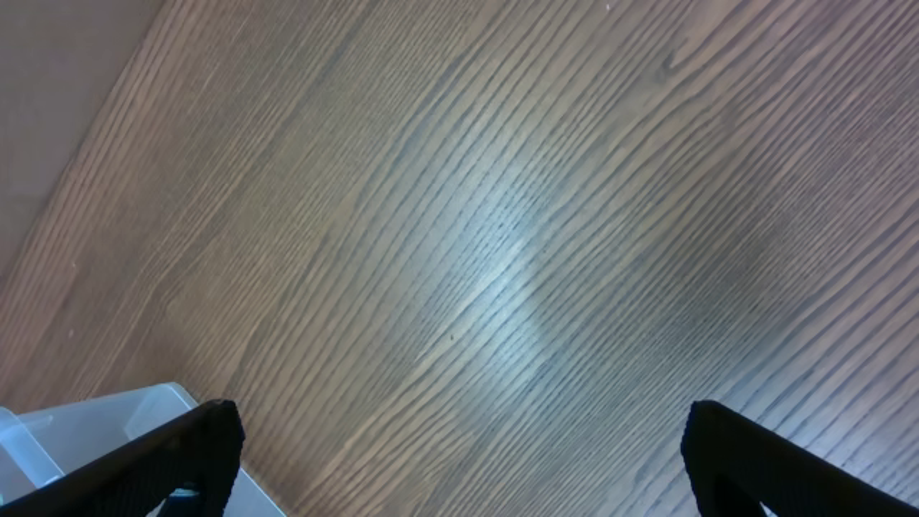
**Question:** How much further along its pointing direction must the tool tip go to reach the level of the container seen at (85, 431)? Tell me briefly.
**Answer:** 16.6 cm more.

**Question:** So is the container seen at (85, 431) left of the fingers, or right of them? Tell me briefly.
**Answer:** Should be left.

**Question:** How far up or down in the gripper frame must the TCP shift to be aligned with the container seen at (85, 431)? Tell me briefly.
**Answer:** Should be 17.1 cm down.

